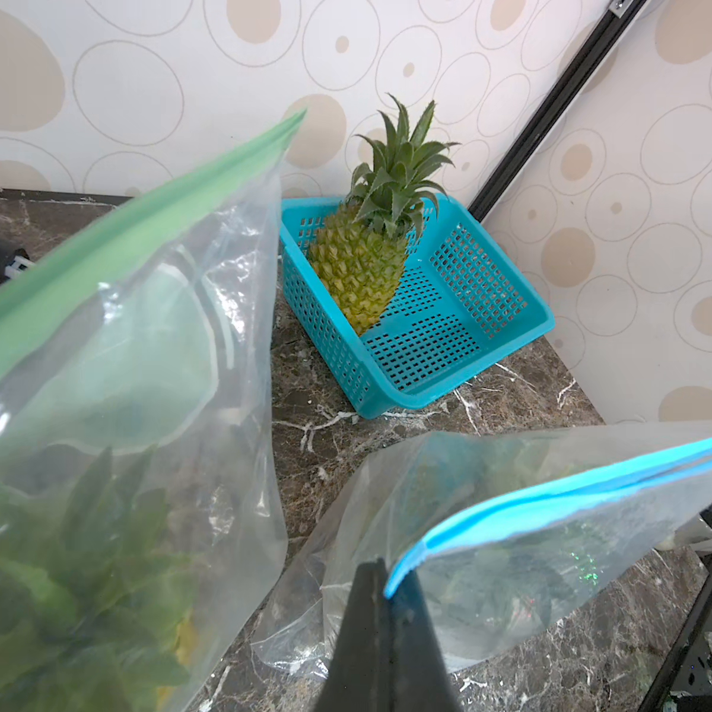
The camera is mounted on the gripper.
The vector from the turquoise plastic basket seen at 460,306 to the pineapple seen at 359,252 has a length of 12 inches.
